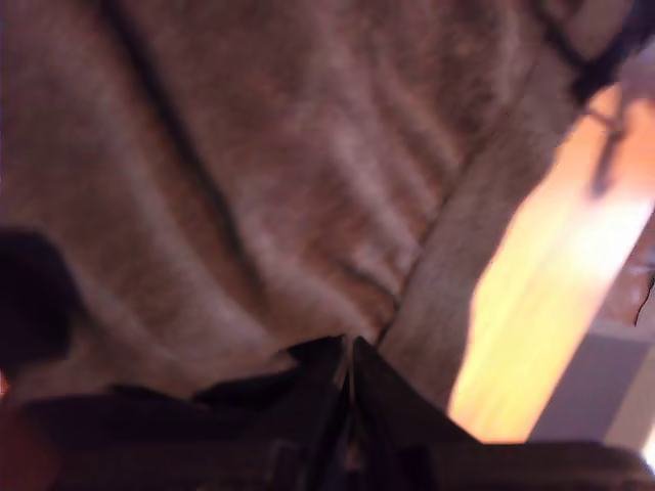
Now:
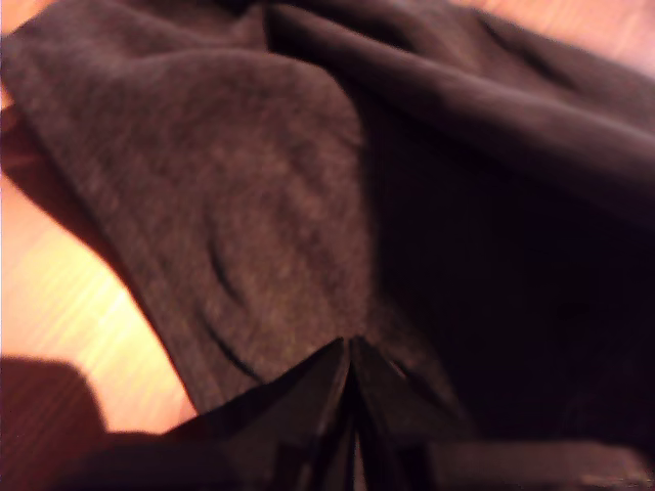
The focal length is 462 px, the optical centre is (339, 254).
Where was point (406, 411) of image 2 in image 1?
on the gripper
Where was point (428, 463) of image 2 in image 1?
on the gripper
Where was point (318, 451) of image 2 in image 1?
on the gripper
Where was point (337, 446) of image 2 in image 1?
on the gripper
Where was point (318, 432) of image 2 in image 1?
on the gripper
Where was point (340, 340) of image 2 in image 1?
on the gripper
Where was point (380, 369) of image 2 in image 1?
on the gripper
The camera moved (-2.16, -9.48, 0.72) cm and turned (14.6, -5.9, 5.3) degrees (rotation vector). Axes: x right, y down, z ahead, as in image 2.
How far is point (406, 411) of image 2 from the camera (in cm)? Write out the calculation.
Same point in image 1: it moves with the camera, so can't triangulate
Depth by eye ≈ 8.8 cm
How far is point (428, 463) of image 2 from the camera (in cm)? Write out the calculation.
Same point in image 1: it moves with the camera, so can't triangulate
Depth by eye ≈ 5.5 cm
